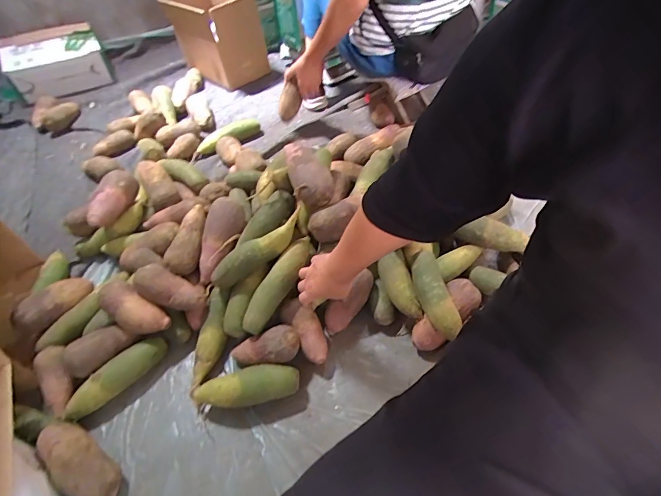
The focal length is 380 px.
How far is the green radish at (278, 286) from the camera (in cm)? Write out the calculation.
Endpoints: (309, 237), (244, 330)
True size ≈ 21.7 cm
Size in the image = √((309 - 244)² + (330 - 237)²) = 113 px
Depth = focal length · true size / size in the image = 380 · 21.7 / 113 = 73.0 cm
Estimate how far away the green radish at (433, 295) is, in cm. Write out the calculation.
Endpoints: (417, 254), (453, 340)
True size ≈ 16.7 cm
Size in the image = √((453 - 417)² + (340 - 254)²) = 93 px
Depth = focal length · true size / size in the image = 380 · 16.7 / 93 = 68.2 cm
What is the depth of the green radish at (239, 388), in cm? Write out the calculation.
Endpoints: (193, 399), (299, 372)
True size ≈ 19.4 cm
Size in the image = √((299 - 193)² + (399 - 372)²) = 109 px
Depth = focal length · true size / size in the image = 380 · 19.4 / 109 = 67.6 cm
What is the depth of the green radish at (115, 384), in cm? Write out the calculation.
Endpoints: (63, 416), (165, 340)
True size ≈ 23.7 cm
Size in the image = √((165 - 63)² + (416 - 340)²) = 127 px
Depth = focal length · true size / size in the image = 380 · 23.7 / 127 = 70.9 cm
